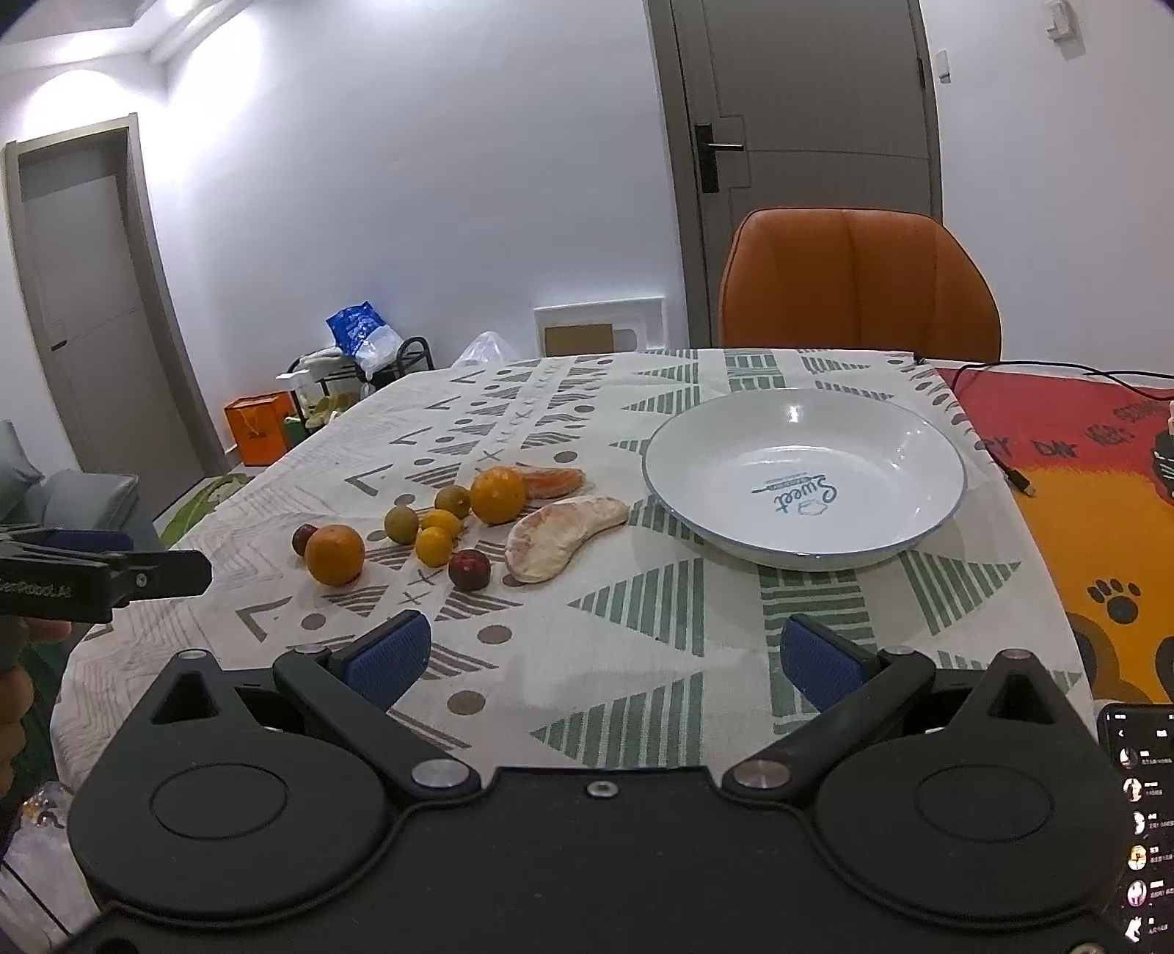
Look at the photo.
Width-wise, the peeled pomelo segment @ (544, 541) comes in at 4cm.
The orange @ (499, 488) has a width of 4cm.
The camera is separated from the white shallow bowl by 36cm.
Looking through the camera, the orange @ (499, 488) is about 36cm away.
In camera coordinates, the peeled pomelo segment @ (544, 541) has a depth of 33cm.
